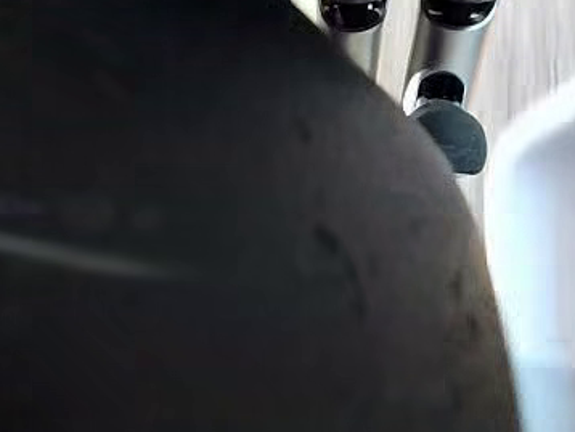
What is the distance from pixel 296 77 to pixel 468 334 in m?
0.05

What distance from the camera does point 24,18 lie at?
0.185ft

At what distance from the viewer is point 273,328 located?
0.06 metres

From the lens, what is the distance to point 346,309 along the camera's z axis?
0.225 feet

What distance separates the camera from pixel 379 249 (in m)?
0.07

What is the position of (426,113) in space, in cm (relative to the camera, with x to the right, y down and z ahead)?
(3.8, -2.8, 13.7)

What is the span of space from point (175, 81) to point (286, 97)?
0.047ft

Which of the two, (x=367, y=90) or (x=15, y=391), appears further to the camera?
(x=367, y=90)

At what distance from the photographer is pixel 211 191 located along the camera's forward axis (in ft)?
0.21

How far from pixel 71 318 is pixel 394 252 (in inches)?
1.73

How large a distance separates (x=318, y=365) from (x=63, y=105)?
44 mm

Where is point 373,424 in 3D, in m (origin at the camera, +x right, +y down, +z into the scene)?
(0.011, 0.027, 0.065)

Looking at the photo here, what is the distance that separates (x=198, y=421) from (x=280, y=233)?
24 mm

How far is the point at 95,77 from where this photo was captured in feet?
0.20

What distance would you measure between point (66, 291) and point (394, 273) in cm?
4.4

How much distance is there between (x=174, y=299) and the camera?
5.9cm

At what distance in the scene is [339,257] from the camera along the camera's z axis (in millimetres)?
70

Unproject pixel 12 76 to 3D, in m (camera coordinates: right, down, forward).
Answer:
(-0.030, -0.015, 0.057)

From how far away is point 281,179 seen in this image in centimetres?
6.6
